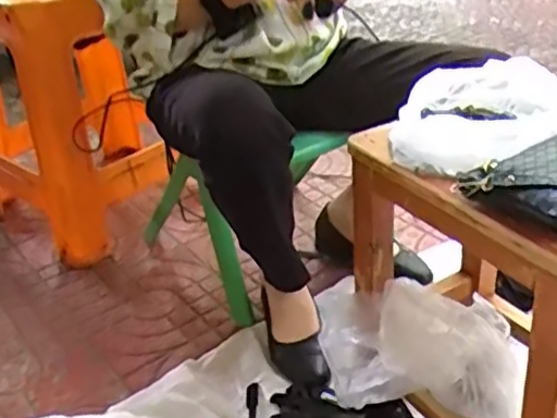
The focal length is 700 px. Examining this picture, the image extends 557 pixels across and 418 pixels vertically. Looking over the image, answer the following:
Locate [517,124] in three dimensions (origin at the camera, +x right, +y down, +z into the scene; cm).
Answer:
(23.3, -8.2, 68.2)

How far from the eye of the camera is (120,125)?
1.473 m

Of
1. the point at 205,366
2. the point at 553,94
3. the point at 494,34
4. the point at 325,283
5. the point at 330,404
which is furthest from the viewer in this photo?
the point at 494,34

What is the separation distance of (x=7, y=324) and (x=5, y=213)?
0.315 meters

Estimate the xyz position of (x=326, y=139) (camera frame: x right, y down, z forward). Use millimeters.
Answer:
(76, -108, 1098)

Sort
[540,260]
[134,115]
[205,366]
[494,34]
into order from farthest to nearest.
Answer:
[494,34]
[134,115]
[205,366]
[540,260]

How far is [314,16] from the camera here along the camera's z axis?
1.014m

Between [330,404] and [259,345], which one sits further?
[259,345]

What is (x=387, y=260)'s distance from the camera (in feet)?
2.725

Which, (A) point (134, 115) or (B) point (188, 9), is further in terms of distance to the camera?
(A) point (134, 115)

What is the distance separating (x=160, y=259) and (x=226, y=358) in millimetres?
309

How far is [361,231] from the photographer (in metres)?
0.811

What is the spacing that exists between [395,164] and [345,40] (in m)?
0.421

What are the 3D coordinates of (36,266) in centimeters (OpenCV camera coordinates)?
(-43.6, 10.3, 127.1)

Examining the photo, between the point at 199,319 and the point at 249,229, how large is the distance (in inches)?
11.56

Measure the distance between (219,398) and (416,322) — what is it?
0.344 metres

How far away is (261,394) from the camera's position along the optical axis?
0.960 m

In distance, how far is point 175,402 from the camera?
0.946 m

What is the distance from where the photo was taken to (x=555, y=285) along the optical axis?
0.575 metres

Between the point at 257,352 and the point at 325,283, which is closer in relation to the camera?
the point at 257,352

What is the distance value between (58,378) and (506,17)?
1738mm

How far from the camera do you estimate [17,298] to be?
1.217 meters

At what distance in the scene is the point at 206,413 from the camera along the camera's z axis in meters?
0.937
